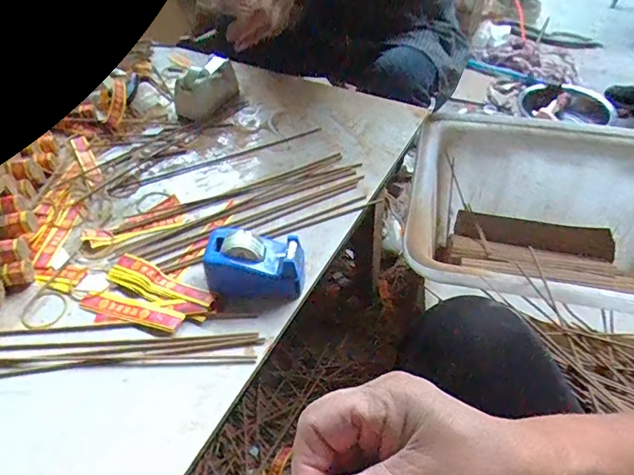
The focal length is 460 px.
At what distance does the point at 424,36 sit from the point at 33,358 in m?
0.895

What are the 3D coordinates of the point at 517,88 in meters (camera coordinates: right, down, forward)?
(0.687, -0.511, 1.562)

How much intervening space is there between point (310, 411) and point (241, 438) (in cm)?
66.7

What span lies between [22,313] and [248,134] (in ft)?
1.264

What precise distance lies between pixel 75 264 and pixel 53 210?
0.360ft

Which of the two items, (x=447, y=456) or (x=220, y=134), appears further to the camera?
(x=220, y=134)

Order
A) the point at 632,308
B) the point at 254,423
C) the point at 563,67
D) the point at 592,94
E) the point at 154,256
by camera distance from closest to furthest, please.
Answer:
1. the point at 154,256
2. the point at 632,308
3. the point at 254,423
4. the point at 592,94
5. the point at 563,67

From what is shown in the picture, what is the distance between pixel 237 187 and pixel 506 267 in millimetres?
548

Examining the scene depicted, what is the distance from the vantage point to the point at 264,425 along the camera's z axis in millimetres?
813

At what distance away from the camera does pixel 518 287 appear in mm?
629

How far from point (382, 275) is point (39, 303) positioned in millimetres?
700

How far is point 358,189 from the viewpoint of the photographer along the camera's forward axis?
1.962 feet

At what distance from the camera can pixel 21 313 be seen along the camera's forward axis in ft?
1.538

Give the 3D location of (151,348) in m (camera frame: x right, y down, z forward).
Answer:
(-0.157, 0.106, 0.435)

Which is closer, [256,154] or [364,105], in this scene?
[256,154]

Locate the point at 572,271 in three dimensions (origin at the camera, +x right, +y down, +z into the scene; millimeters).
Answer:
(476, 64, 850)

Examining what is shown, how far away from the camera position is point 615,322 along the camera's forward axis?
2.009 ft

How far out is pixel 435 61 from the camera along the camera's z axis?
883 millimetres

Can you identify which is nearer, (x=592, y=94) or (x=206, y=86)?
(x=206, y=86)

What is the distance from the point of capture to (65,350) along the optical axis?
435 millimetres

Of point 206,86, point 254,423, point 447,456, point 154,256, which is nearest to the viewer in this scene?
point 447,456

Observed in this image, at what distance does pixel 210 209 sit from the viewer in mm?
578

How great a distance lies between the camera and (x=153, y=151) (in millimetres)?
665
